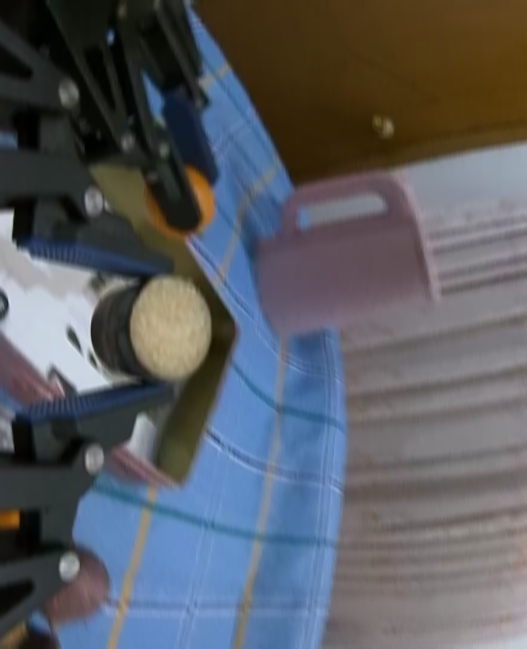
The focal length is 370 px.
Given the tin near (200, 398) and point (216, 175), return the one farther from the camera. The tin near (200, 398)
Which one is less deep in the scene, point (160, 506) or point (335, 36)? Point (160, 506)
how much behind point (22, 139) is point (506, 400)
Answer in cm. ~95.5 cm
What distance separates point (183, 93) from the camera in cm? ~15.1 cm
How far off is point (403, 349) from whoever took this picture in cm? ~108.0 cm
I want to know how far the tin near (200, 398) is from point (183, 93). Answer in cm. ~20.1 cm
